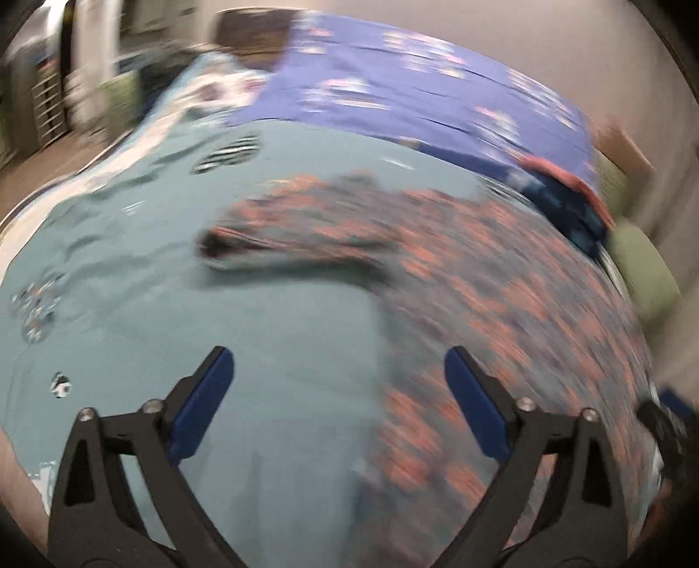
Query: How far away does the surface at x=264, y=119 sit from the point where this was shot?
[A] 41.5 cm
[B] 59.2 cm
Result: [B] 59.2 cm
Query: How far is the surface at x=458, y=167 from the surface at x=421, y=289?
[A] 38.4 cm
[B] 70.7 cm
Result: [A] 38.4 cm
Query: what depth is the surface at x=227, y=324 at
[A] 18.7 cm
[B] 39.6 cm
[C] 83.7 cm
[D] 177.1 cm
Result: [A] 18.7 cm
